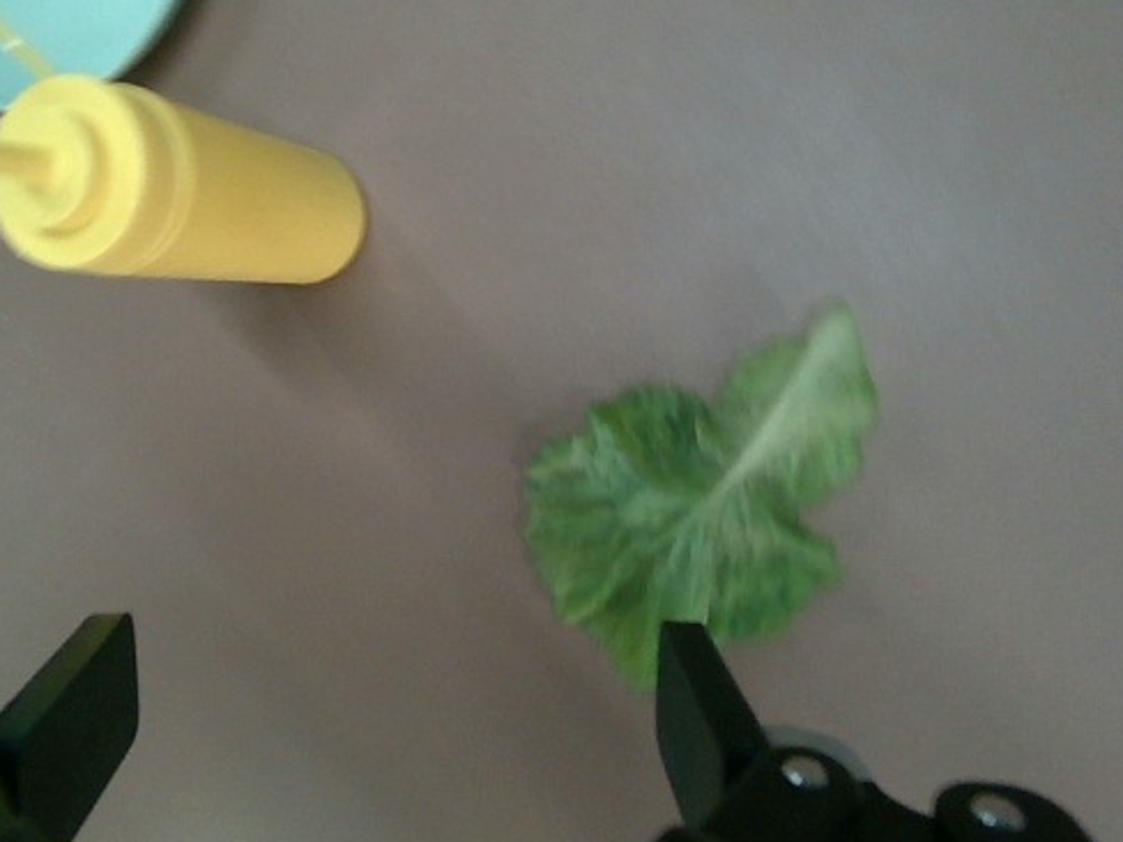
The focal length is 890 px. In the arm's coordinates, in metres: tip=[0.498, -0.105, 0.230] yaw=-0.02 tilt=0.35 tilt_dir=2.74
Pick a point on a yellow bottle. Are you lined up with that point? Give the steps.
Yellow bottle: at (113, 180)
Where the gripper would land: (604, 464)
Gap right in the picture ≈ -0.122 m
Gap up in the picture ≈ 0.104 m
Picture right, in the arm's axes = (cos(yaw), sin(yaw)) = (cos(-0.02), sin(-0.02)) = (1.000, -0.020)
Picture up, in the arm's axes = (-sin(yaw), cos(yaw)) = (0.020, 1.000)
Move = gap right × picture right + gap up × picture up = -0.122 × (1.000, -0.020) + 0.104 × (0.020, 1.000) = (-0.120, 0.106) m
Target = tip + move = (0.498, -0.105) + (-0.120, 0.106) = (0.378, 0.001) m
Distance to move = √((-0.120)² + 0.106²) = 0.160 m
Lined up (within 0.02 m)? 0.160 ≥ 0.02, so no
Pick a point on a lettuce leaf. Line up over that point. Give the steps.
Lettuce leaf: at (666, 509)
Where the gripper would land: (604, 464)
Gap right in the picture ≈ 0.025 m
Gap up in the picture ≈ -0.016 m
Picture right, in the arm's axes = (cos(yaw), sin(yaw)) = (cos(-0.02), sin(-0.02)) = (1.000, -0.020)
Picture up, in the arm's axes = (-sin(yaw), cos(yaw)) = (0.020, 1.000)
Move = gap right × picture right + gap up × picture up = 0.025 × (1.000, -0.020) + (-0.016) × (0.020, 1.000) = (0.025, -0.017) m
Target = tip + move = (0.498, -0.105) + (0.025, -0.017) = (0.523, -0.122) m
Distance to move = √(0.025² + (-0.017)²) = 0.030 m
Lined up to begin with (within 0.02 m)? 0.030 ≥ 0.02, so no
